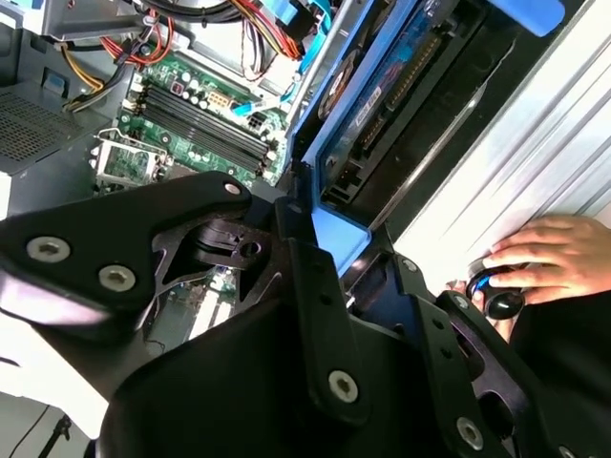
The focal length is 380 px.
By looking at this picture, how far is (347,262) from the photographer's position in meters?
0.140

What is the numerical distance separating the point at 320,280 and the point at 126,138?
361 millimetres

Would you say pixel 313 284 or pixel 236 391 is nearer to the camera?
pixel 236 391

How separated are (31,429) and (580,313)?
156.5 cm

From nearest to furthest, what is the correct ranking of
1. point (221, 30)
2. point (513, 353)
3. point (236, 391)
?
point (236, 391) < point (513, 353) < point (221, 30)

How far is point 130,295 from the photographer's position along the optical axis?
0.212 feet

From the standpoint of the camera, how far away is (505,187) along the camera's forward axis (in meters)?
0.424

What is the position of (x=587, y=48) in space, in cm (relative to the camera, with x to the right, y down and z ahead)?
(26.5, -16.7, 35.0)

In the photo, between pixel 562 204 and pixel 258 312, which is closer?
pixel 258 312

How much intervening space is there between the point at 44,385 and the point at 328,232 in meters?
0.093

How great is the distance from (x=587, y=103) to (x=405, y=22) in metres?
0.360

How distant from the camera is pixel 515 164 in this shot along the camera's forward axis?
0.410 meters

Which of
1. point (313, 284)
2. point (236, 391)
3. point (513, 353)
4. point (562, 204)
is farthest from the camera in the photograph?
point (562, 204)

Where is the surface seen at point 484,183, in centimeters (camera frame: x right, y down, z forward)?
(20.3, -4.9, 42.3)

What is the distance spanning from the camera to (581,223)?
417mm

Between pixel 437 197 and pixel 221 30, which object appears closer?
pixel 221 30

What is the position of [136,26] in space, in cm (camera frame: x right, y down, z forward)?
(-13.9, -16.8, 31.2)

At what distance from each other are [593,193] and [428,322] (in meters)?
0.446

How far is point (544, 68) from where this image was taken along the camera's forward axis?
36.0cm

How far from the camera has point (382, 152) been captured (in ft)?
0.436

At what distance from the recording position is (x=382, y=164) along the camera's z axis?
13.4 centimetres

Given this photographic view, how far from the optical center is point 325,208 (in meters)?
0.135

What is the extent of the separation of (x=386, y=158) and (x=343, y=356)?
0.271ft
